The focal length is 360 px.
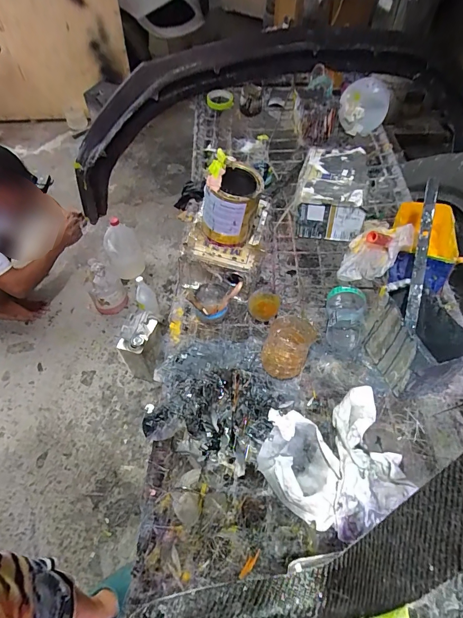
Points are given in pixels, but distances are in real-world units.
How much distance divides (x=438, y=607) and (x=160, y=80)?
1626mm

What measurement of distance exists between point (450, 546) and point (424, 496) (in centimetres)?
3.2

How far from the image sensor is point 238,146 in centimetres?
124.8

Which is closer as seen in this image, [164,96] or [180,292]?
[180,292]

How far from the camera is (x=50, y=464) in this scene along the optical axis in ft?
4.31

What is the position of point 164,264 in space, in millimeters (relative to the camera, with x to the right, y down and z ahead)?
(-376, -246, 1985)

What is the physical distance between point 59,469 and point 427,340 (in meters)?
1.29

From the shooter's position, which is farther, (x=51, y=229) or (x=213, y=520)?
(x=51, y=229)

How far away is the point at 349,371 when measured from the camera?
67.1 centimetres

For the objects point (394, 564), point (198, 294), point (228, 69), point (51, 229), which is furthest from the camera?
point (51, 229)

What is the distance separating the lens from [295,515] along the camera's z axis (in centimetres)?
53.5

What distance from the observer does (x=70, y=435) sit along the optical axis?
1382mm

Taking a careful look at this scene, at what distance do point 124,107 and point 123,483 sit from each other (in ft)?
5.09

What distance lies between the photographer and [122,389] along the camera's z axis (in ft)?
4.91

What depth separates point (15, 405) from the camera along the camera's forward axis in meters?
1.47

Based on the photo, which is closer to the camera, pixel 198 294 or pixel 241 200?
pixel 241 200

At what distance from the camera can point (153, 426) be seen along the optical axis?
59.7cm

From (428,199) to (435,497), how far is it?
54.1cm

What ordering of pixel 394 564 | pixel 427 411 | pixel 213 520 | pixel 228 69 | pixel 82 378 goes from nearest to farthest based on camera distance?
pixel 394 564
pixel 213 520
pixel 427 411
pixel 228 69
pixel 82 378

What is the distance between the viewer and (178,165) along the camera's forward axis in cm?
266.8

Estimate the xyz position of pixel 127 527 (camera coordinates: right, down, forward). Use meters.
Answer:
(-0.344, 0.723, 1.176)

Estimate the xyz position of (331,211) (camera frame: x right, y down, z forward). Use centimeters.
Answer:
(23.1, -22.5, 82.4)

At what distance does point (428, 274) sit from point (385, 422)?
1.006ft
